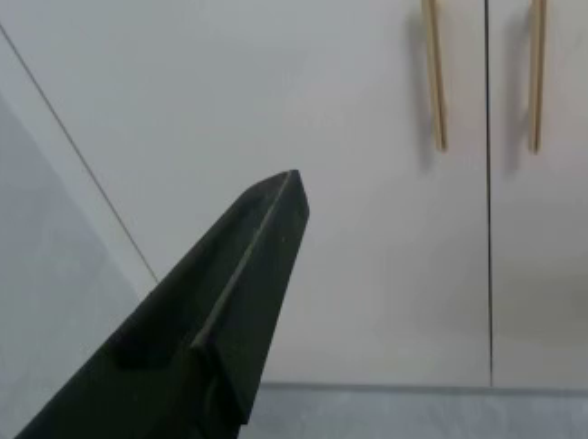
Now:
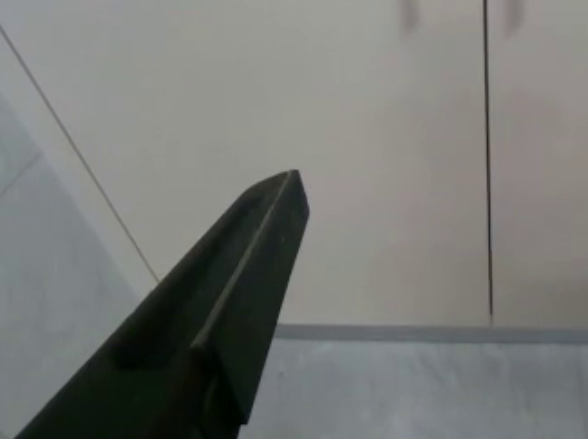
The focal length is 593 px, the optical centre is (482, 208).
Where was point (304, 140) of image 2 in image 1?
[334, 247]
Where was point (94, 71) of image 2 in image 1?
[160, 197]
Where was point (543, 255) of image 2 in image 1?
[537, 333]
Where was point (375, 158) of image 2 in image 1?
[393, 261]
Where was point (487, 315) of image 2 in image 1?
[488, 378]
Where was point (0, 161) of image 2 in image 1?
[78, 268]
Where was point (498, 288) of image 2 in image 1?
[498, 357]
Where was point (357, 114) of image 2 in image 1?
[379, 230]
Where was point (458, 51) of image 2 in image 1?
[466, 187]
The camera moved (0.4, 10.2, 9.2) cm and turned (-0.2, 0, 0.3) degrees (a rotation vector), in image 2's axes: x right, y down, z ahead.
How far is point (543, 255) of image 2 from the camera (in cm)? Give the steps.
Match in image 1: (537, 333)
Lens distortion: small
Corrected for the turn = (537, 333) rotated by (0.2, 0, -0.3) degrees = (538, 331)
Shift in y = 331 - 255 = 76 px
Pixels from centre = 331 - 208 = 123 px
Depth = (focal length * move down - pixels from centre * move ahead) / shift = (593 * 10.2 - 123 * 9.2) / 76 = (6048.6 - 1131.6) / 76 = 4917 / 76 = 64.7 cm
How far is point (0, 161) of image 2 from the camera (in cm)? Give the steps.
Match in image 1: (78, 268)
Lens distortion: too large to triangulate
Depth by eye ≈ 49.9 cm
